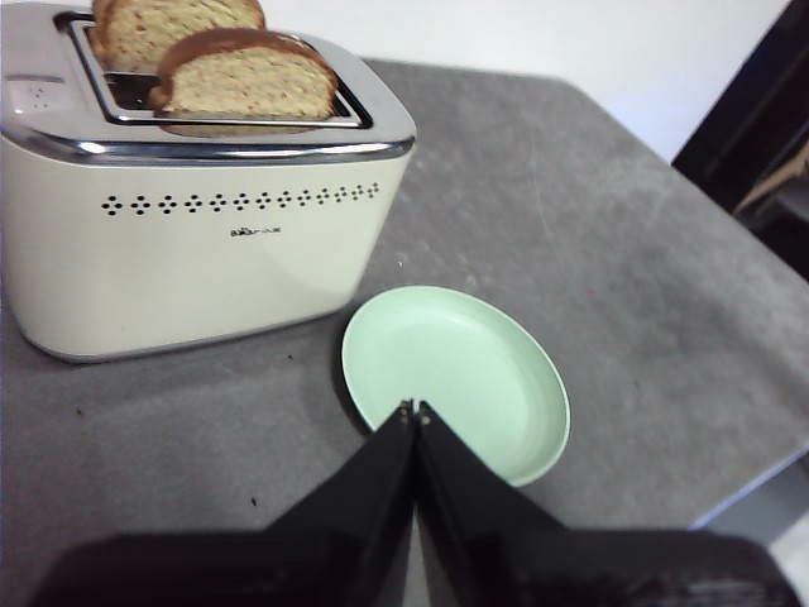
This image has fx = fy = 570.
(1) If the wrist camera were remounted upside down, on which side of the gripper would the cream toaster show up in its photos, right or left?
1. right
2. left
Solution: 1. right
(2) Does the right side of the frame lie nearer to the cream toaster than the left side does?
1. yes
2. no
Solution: 2. no
